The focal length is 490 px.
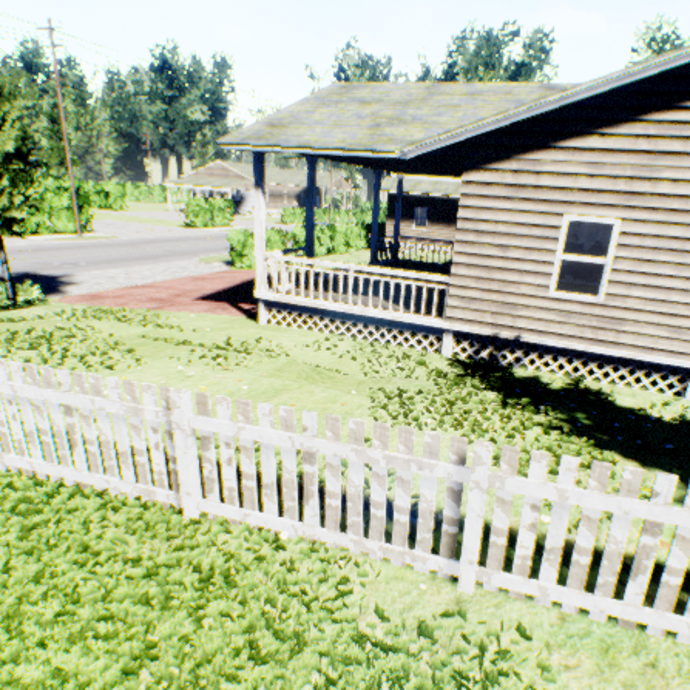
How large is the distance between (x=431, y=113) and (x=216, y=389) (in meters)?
8.68

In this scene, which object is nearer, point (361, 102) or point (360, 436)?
point (360, 436)

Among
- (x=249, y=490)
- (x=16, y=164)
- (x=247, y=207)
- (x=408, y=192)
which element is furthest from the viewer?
(x=247, y=207)

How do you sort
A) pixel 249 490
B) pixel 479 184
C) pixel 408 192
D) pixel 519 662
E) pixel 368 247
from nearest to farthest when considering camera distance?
pixel 519 662
pixel 249 490
pixel 479 184
pixel 408 192
pixel 368 247

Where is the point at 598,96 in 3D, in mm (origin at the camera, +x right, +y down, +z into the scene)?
(4545, -4409, 8832)

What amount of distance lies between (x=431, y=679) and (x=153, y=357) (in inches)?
296

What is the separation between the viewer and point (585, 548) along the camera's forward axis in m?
3.16

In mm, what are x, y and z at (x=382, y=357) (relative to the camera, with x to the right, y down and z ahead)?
(856, 303, 10954)

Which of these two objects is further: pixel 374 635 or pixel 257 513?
pixel 257 513

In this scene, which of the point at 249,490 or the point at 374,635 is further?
the point at 249,490

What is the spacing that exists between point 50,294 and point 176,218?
42587mm

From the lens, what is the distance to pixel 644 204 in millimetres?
8853

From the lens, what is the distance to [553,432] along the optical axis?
612 centimetres

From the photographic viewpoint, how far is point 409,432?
3.46 metres

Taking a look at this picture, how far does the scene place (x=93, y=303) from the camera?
1697 centimetres

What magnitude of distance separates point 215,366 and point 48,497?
13.2 ft

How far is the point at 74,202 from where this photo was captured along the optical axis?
33.7m

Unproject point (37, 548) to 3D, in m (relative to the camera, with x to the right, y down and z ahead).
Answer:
(-2.48, 1.67, 4.12)

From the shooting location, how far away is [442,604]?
3.39 m

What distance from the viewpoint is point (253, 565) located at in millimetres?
3724

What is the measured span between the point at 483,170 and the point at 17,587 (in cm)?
967

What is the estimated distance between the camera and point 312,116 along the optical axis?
12958mm

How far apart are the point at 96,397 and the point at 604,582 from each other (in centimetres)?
436
